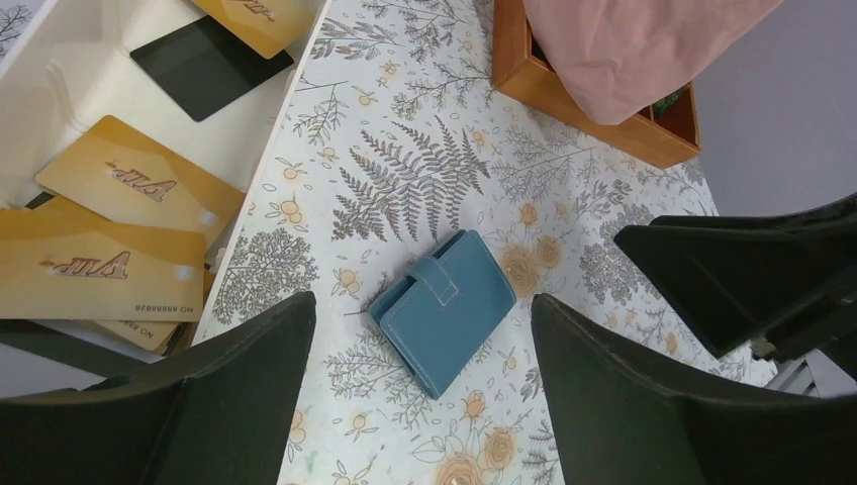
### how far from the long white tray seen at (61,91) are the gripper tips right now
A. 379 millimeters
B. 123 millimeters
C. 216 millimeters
C. 216 millimeters

